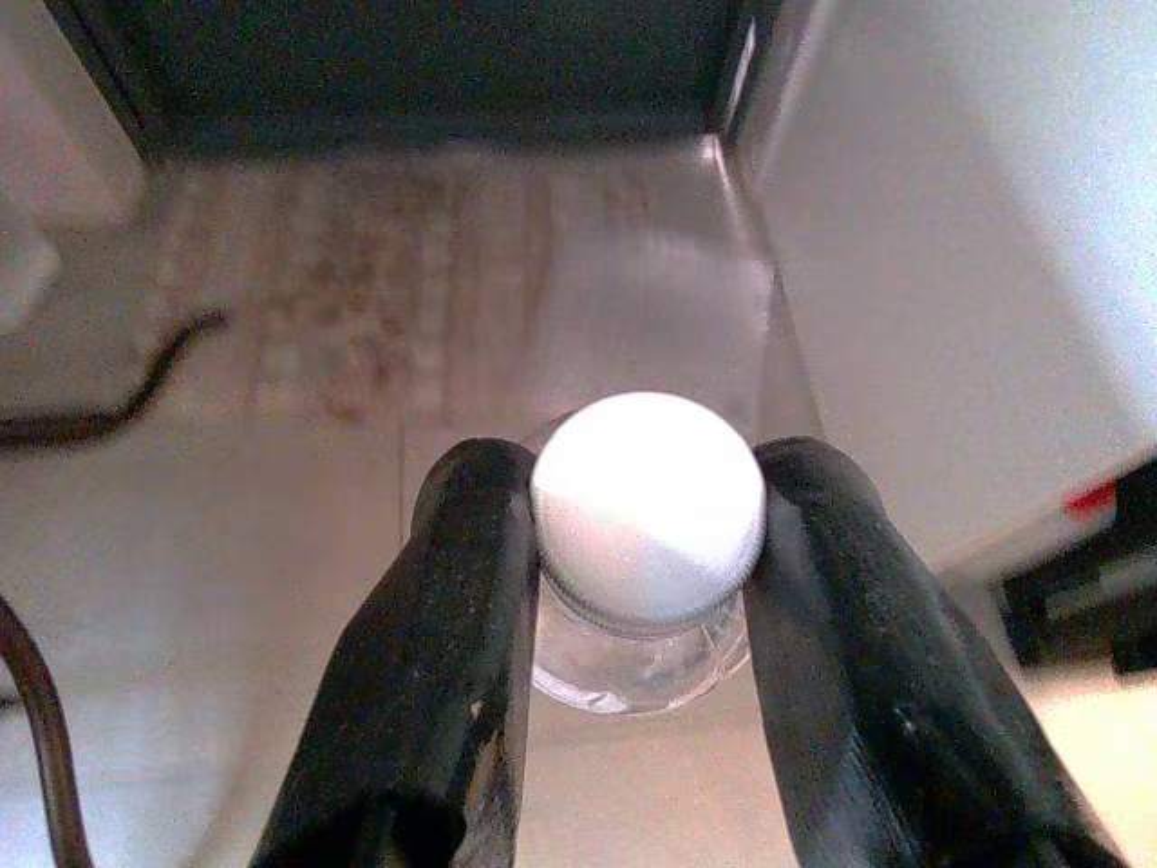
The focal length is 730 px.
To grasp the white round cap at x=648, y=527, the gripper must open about 2.6 centimetres.
